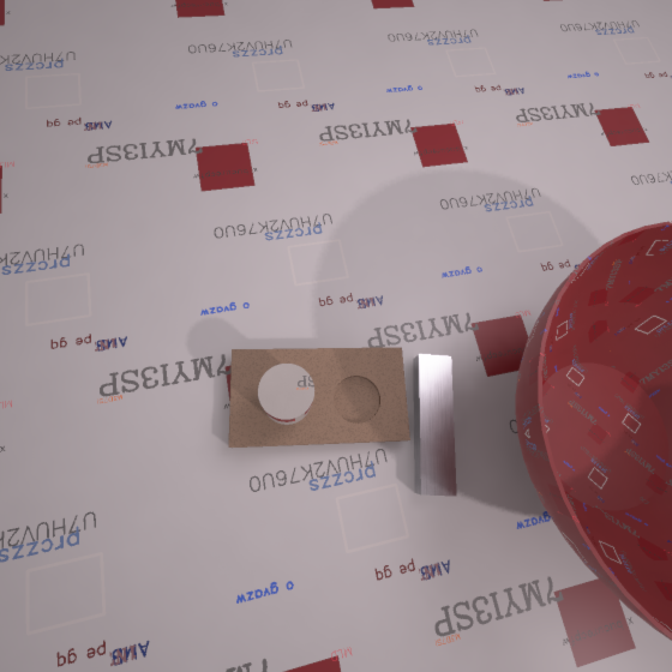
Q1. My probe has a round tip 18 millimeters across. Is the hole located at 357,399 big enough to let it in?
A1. yes

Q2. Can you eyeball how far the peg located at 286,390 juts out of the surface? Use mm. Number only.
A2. 42

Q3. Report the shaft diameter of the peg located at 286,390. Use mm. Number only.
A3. 34

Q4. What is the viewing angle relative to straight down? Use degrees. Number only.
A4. 17

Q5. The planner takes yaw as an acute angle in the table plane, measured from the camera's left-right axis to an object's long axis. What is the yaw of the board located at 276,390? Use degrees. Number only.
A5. 2

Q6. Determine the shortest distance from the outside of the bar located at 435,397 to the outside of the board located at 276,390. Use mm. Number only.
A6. 7

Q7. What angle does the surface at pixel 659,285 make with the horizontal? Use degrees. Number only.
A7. 62

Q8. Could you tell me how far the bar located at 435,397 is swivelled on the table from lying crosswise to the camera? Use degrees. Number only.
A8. 87

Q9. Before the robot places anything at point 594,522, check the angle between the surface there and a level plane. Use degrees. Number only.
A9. 50

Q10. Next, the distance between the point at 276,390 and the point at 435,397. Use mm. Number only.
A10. 120

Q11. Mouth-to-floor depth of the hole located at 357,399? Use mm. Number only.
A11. 4

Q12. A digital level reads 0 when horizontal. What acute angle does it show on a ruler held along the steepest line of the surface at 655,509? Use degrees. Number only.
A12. 49

